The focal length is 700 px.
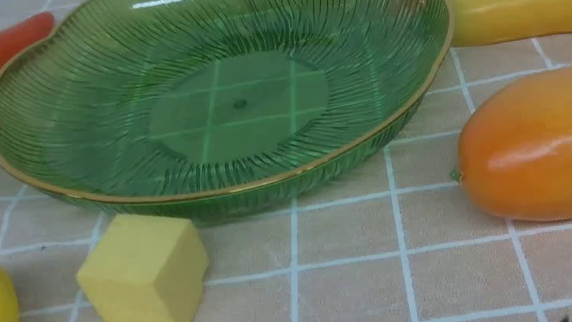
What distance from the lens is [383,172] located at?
0.342 metres

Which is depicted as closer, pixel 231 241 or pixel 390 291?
pixel 390 291

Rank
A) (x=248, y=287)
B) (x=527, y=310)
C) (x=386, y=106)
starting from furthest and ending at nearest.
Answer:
(x=386, y=106), (x=248, y=287), (x=527, y=310)

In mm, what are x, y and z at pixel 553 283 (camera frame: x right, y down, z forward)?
(106, 48, 266)

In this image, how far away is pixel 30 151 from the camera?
37.6 centimetres

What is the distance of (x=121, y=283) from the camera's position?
27.4cm

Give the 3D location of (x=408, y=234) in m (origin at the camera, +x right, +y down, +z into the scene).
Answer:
(0.054, 0.032, 0.306)

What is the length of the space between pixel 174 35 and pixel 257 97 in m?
0.084

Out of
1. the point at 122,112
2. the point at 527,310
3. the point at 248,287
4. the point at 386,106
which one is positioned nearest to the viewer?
the point at 527,310

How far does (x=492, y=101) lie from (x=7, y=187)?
0.262 meters

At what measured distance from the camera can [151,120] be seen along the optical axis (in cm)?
41.7

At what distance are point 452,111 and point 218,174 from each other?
0.128 m

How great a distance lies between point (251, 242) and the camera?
12.72 inches

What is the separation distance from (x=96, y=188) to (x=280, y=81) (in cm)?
12.4

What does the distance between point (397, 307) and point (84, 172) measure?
0.189 m

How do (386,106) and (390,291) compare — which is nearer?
(390,291)

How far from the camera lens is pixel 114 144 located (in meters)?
0.404

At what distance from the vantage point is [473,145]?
11.04 inches

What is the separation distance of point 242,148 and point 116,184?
0.067m

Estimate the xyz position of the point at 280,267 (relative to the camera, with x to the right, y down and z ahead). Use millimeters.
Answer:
(-3, 47, 308)

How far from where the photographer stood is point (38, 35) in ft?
1.691

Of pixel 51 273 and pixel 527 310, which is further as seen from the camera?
pixel 51 273

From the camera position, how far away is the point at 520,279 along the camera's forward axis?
272mm
